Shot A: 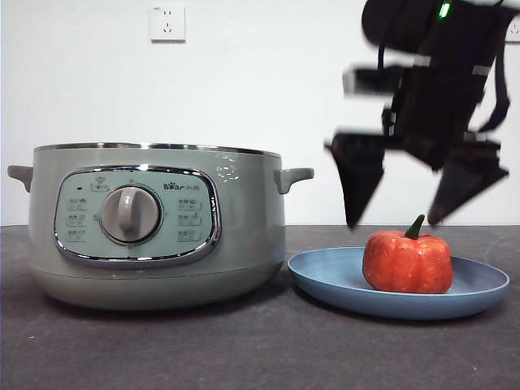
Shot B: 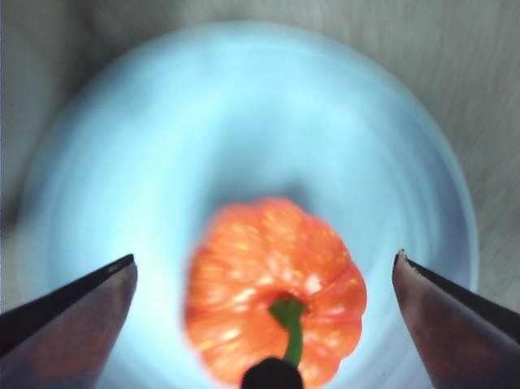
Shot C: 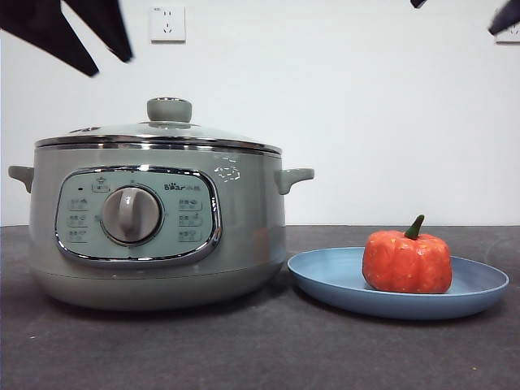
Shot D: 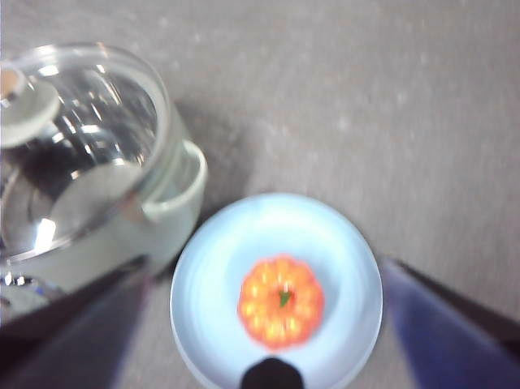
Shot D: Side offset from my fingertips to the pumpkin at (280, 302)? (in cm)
That's 1.2 cm right.

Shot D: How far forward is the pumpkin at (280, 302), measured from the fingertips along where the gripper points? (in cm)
That'd be 13.8 cm.

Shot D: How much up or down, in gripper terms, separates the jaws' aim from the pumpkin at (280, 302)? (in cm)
Around 12.5 cm down, I think.

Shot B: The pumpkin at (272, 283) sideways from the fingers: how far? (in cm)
It's 0.2 cm right.

